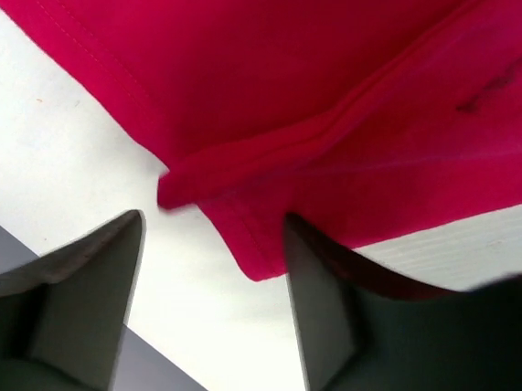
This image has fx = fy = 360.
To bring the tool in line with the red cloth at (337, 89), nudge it right.
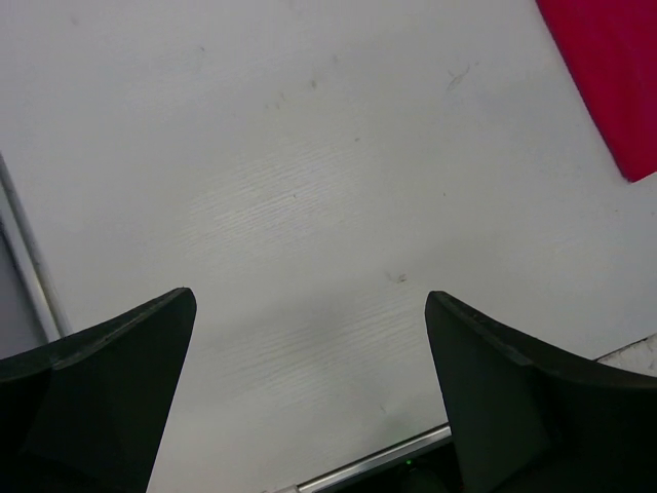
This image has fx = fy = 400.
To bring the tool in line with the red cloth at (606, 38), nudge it right.
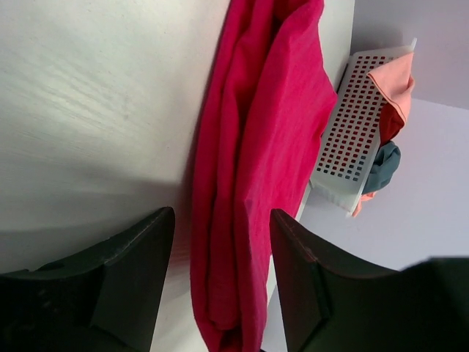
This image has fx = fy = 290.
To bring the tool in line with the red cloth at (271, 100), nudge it right.
